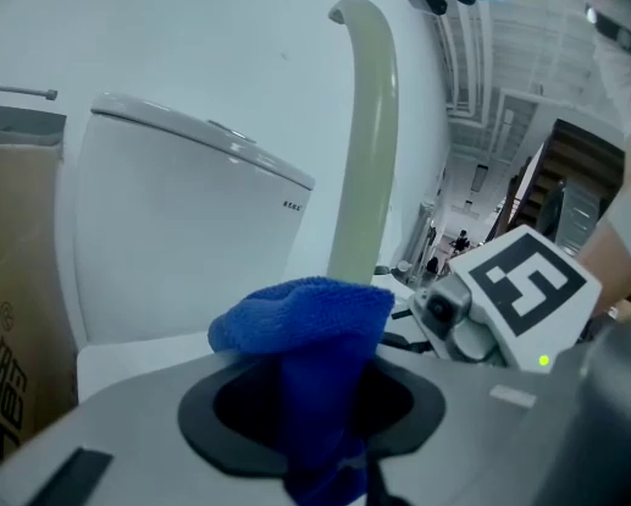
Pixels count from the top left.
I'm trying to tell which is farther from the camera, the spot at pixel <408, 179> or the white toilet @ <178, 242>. the spot at pixel <408, 179>
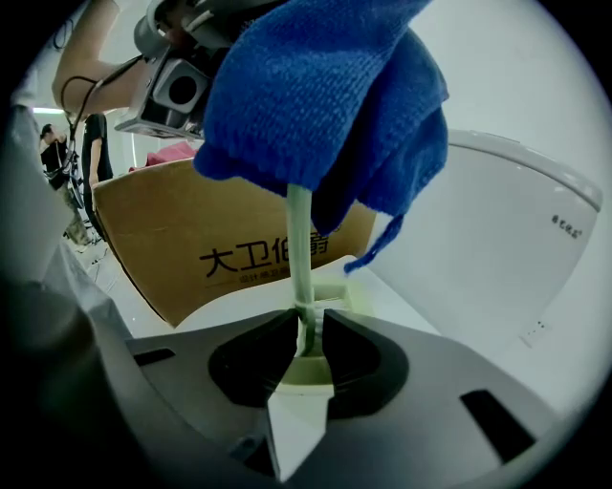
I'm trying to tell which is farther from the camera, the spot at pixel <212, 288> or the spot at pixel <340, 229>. the spot at pixel <340, 229>
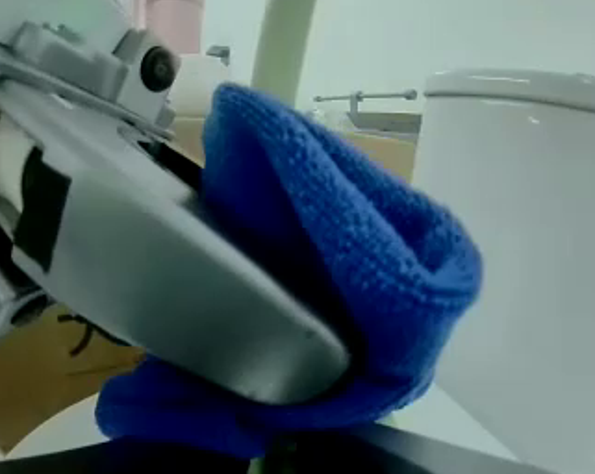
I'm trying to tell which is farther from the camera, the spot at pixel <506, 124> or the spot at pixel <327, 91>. the spot at pixel <327, 91>
